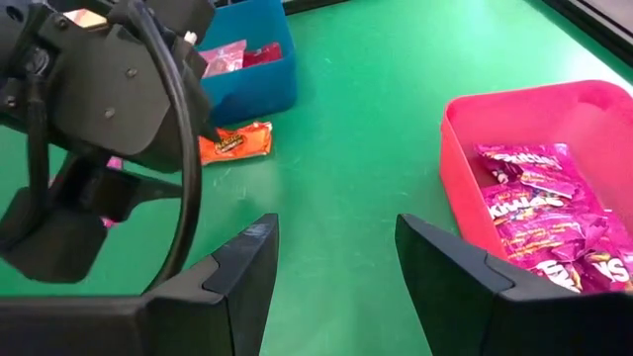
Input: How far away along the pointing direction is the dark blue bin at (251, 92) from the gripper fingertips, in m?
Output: ~0.228 m
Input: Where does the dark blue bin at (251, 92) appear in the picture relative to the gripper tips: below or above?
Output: Above
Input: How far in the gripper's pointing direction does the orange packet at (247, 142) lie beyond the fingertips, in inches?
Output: ~7.9 in
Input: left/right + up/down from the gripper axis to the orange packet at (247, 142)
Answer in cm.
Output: Left by 7.4 cm; down by 2.2 cm
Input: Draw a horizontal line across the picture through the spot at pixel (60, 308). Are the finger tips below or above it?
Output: Above
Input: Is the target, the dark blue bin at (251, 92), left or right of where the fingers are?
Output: Left
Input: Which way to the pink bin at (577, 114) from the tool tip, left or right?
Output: Right
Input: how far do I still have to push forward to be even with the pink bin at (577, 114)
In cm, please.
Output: ~15.4 cm
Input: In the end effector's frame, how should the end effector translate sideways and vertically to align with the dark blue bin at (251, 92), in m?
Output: Left by 0.072 m; up by 0.022 m
